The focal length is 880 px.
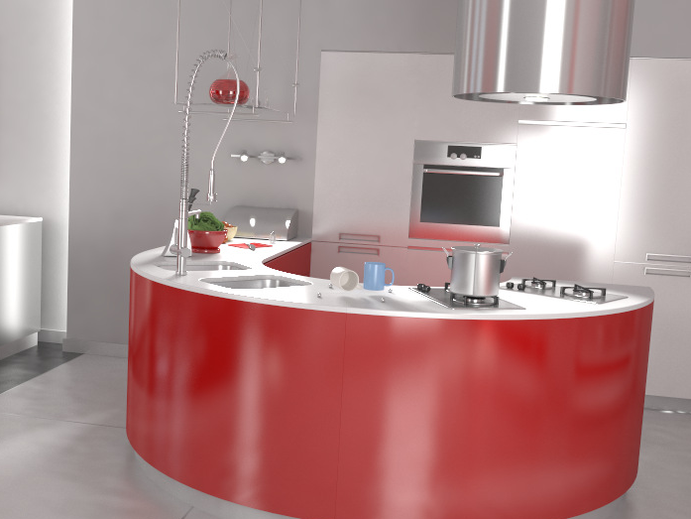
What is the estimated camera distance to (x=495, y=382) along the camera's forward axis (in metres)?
3.13

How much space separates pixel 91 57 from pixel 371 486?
3.69 meters

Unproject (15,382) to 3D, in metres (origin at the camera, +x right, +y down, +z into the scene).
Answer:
(-1.92, 0.72, 5.01)

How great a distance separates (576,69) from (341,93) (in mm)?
2439

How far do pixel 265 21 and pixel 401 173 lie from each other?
1260 millimetres

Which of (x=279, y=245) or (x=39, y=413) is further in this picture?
(x=279, y=245)

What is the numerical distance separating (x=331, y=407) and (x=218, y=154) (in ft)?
9.21

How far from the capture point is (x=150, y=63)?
5541 mm

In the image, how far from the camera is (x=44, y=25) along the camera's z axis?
5.84 m

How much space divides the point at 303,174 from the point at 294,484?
2664mm

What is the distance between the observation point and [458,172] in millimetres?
5284

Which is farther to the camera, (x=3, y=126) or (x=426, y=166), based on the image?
(x=3, y=126)

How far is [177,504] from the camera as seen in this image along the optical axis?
3.45m

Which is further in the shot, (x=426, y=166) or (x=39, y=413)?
(x=426, y=166)

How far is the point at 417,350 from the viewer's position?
10.1 ft

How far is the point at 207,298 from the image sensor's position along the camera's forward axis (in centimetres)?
327

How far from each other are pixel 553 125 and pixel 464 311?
244cm

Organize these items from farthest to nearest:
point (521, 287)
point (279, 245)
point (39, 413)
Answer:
point (279, 245) → point (39, 413) → point (521, 287)

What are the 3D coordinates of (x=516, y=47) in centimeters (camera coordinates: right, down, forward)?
(60, -75, 313)

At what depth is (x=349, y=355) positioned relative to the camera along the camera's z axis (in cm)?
308

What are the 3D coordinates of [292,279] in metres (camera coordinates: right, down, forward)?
(-0.22, 0.08, 3.69)

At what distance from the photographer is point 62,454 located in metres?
3.91

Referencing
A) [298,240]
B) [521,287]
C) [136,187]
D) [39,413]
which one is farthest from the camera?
[136,187]
